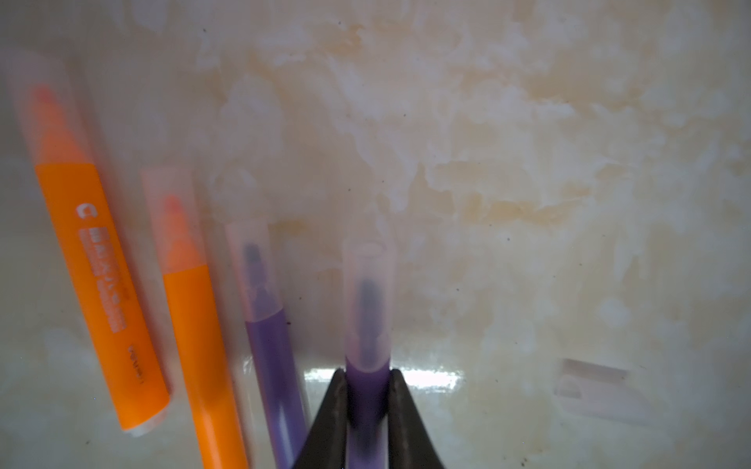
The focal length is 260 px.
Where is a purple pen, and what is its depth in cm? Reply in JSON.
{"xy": [264, 316], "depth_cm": 10.1}
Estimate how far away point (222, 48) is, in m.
0.10
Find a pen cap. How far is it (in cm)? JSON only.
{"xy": [254, 272], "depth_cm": 10.8}
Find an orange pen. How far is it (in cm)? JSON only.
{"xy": [170, 199], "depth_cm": 10.3}
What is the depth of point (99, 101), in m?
0.10
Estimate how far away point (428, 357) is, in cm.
12.1
